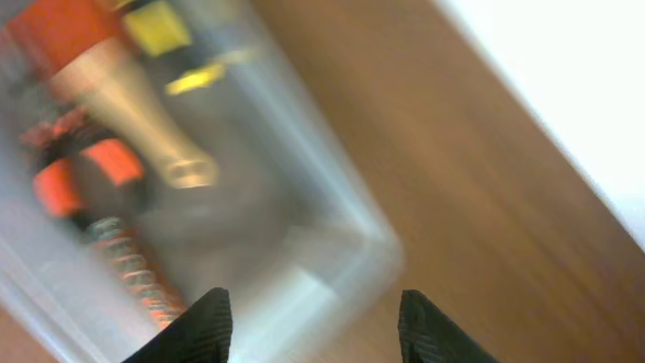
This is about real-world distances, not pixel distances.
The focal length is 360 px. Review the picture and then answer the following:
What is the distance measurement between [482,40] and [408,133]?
0.439 ft

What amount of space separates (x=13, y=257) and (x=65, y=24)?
7.27 inches

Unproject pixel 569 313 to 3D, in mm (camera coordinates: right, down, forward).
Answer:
(291, 155, 425)

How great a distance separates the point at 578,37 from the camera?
31.6cm

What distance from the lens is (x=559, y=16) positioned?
12.28 inches

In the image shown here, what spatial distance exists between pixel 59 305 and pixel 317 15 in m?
0.336

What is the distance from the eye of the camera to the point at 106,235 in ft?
0.932

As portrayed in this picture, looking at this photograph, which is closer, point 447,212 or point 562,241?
point 447,212

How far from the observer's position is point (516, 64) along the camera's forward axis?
0.380 metres

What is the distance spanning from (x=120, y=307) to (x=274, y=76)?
0.783ft

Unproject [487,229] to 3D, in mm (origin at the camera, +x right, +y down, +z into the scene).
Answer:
(181, 53, 395)

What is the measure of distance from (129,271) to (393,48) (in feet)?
1.063

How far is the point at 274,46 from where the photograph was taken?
1.089 feet

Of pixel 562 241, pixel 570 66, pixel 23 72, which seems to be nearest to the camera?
pixel 23 72

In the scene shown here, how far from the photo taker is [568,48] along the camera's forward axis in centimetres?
32.8

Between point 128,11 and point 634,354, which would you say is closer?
point 128,11

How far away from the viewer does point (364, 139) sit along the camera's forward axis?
355 mm

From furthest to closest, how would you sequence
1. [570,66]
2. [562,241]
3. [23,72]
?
[562,241] > [570,66] > [23,72]

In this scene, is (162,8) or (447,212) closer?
(162,8)

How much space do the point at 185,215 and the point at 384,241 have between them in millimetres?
189

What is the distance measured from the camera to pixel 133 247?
290 mm

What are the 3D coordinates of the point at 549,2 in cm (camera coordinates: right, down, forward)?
(19.7, -15.5, 30.9)

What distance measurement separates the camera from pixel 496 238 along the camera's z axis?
398 mm
